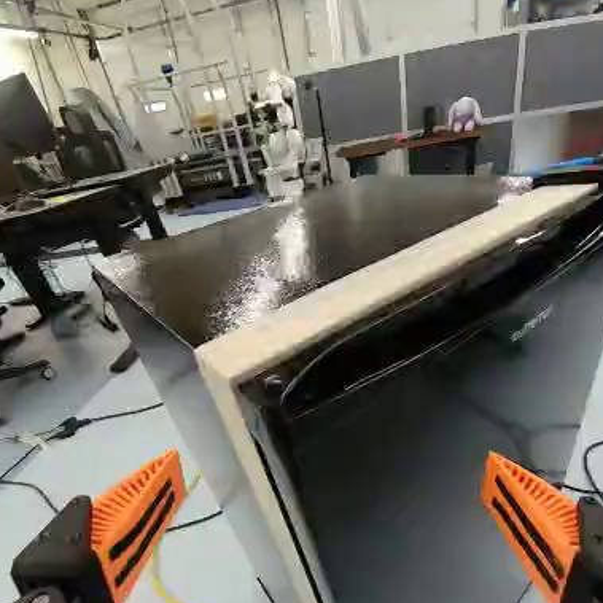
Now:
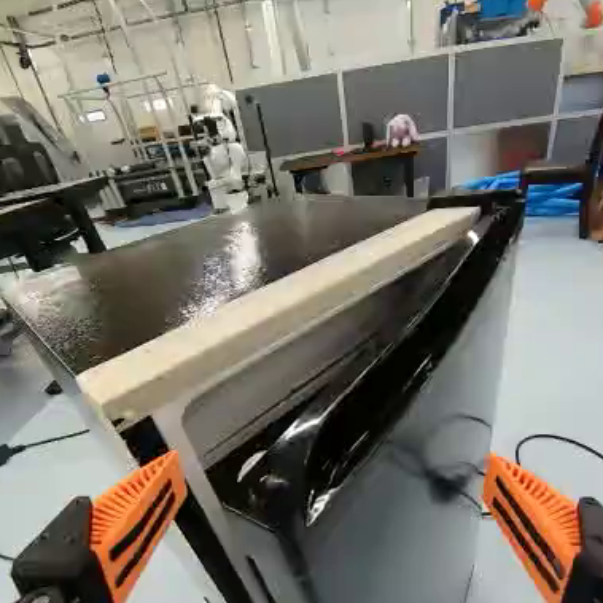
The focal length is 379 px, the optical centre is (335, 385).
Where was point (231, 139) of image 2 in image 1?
[289, 126]
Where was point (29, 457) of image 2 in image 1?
[95, 430]
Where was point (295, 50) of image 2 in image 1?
[355, 34]
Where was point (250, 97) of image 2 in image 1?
[309, 83]
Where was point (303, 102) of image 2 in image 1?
[362, 87]
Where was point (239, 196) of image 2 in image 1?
[294, 184]
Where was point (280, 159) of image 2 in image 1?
[337, 146]
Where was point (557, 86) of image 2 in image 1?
out of view
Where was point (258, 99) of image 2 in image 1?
[317, 85]
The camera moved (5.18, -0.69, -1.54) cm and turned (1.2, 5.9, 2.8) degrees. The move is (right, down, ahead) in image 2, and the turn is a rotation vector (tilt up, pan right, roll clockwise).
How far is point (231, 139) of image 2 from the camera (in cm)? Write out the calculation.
Match in image 1: (289, 126)
Lens distortion: small
With the camera's turn undone = (289, 126) rotated by (-1.2, -5.9, -2.8) degrees = (237, 136)
Disparity in x = 237 - 231 = 6 px, too small to triangulate
Depth by eye ≈ 244.4 cm
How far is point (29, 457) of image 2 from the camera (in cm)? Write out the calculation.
Match in image 1: (95, 430)
Lens distortion: small
With the camera's turn undone = (95, 430) rotated by (-1.2, -5.9, -2.8) degrees = (38, 455)
Disparity in x = 38 - 29 = 9 px, too small to triangulate
Depth by eye ≈ 141.3 cm
